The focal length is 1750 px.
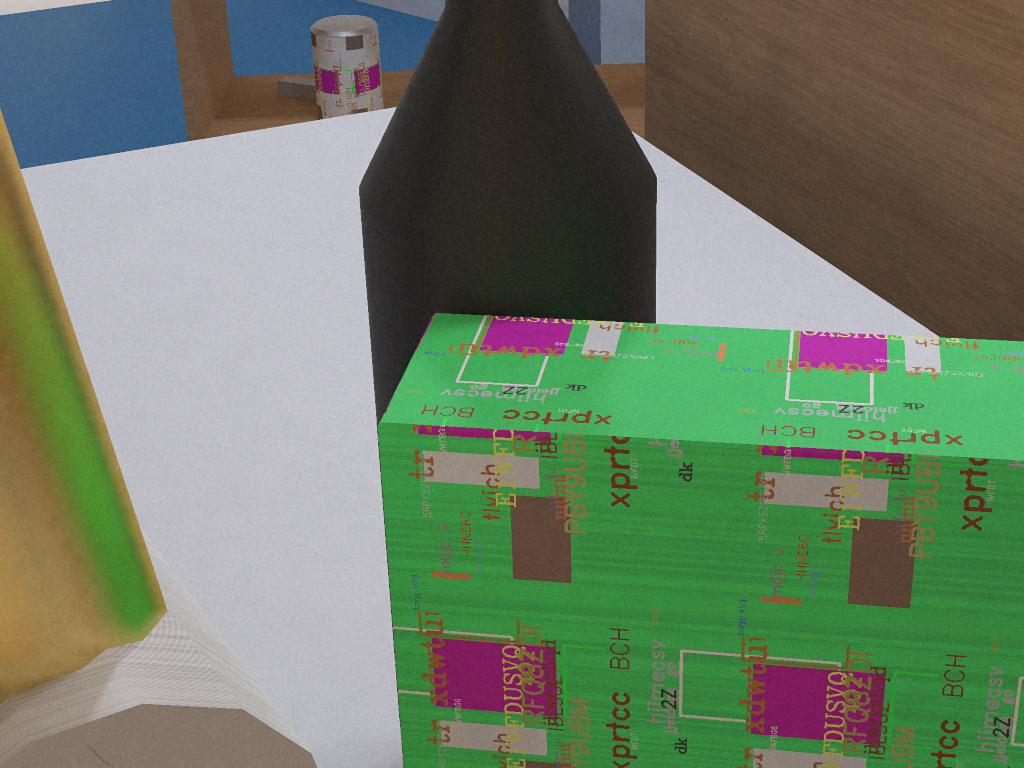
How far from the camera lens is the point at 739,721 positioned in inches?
17.77

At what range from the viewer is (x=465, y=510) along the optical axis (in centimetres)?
43.6

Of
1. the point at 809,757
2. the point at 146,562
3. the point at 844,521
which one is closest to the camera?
the point at 146,562

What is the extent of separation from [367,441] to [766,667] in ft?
1.428

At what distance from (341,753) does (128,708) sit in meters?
0.342

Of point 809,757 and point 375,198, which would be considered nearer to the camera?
point 809,757

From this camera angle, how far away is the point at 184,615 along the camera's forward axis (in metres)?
0.363

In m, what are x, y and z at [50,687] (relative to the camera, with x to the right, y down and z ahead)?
(-0.084, 0.055, 0.320)

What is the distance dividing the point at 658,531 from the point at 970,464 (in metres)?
0.076

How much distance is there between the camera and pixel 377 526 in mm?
785

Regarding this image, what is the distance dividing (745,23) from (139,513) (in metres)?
0.619

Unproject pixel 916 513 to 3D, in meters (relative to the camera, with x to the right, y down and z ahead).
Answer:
(0.096, 0.031, 0.414)

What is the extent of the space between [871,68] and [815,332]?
2.178 ft

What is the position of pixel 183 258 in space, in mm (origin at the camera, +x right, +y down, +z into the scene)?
(-199, -76, 1060)

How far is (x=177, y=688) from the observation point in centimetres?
32.5

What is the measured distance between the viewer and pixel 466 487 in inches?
17.04

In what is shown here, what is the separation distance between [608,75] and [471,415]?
5.566 feet

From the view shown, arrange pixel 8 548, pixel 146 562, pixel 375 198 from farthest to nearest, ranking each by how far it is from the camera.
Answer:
1. pixel 375 198
2. pixel 146 562
3. pixel 8 548

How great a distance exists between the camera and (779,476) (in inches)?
16.36

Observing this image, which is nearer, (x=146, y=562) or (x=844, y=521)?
(x=146, y=562)

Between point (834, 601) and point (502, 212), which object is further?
point (502, 212)

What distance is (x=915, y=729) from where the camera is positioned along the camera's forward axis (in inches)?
17.43

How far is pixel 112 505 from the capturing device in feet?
1.084
